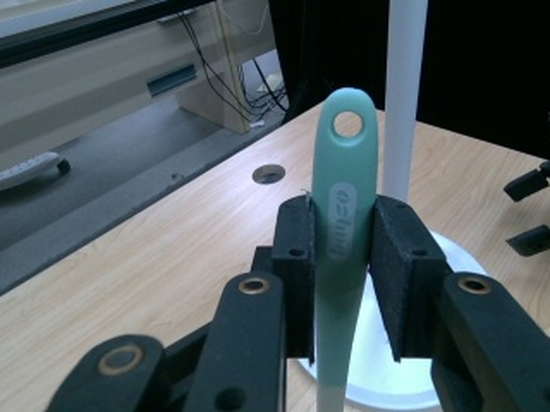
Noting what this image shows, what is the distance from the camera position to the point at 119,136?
6.606 feet

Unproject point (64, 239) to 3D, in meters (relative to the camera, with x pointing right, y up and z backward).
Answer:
(-0.784, -0.126, -1.457)

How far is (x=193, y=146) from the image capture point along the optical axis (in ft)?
6.012

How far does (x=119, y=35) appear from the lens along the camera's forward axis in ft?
4.327

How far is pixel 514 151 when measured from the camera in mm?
499

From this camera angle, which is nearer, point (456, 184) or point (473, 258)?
point (473, 258)

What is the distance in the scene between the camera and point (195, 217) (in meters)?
0.504

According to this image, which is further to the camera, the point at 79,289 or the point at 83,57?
the point at 83,57

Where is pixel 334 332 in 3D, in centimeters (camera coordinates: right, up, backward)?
(2.2, -4.7, -13.7)

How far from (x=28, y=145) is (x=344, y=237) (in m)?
1.444

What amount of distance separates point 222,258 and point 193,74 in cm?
132.0

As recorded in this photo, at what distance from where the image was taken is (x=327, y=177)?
96 millimetres

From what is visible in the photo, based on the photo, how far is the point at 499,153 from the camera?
50.2cm

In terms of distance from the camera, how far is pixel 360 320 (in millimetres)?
343

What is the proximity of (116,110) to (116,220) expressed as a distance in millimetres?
417

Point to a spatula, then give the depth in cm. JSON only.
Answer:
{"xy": [341, 232], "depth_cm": 10.3}

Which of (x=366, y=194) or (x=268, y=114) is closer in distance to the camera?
(x=366, y=194)

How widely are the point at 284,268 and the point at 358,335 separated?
285mm
